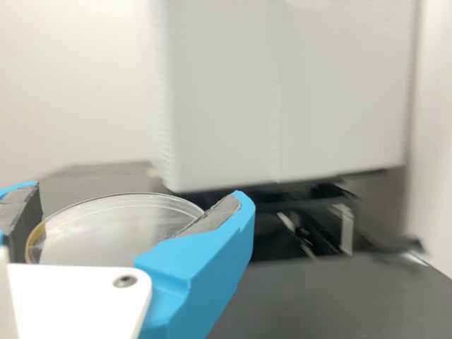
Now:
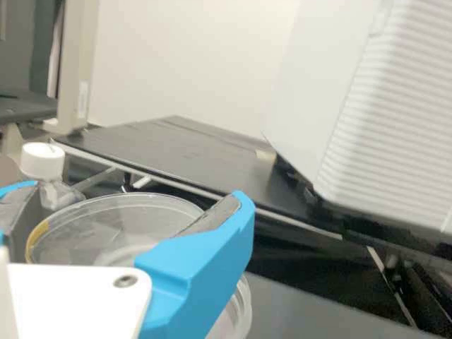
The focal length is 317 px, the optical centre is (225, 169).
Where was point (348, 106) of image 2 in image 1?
[157, 111]
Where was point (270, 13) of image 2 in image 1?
[124, 41]
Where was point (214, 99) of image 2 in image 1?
[103, 135]
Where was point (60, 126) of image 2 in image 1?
out of view
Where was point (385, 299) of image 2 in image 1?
[294, 252]
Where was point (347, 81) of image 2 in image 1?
[152, 91]
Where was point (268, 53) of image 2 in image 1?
[137, 76]
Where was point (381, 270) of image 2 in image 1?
[290, 229]
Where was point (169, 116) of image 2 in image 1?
[63, 167]
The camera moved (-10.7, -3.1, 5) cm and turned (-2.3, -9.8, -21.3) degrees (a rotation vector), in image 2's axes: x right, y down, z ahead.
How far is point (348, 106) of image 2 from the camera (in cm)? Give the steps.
Match in image 1: (157, 111)
Lens distortion: small
With the camera's turn undone = (157, 111) rotated by (2.3, 9.8, 21.3) degrees = (238, 88)
Shift in x = 238 - 348 = -110 px
Pixels from centre = 238 - 225 = 13 px
Depth = (focal length × move right - pixels from centre × move ahead) / shift = (317 × (-10.7) - 13 × 5) / (-110) = (-3391.9 - 65) / (-110) = -3456.9 / (-110) = 31.4 cm
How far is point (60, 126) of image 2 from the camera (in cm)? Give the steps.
Match in image 1: out of view, so can't triangulate
Depth ≈ 45.5 cm
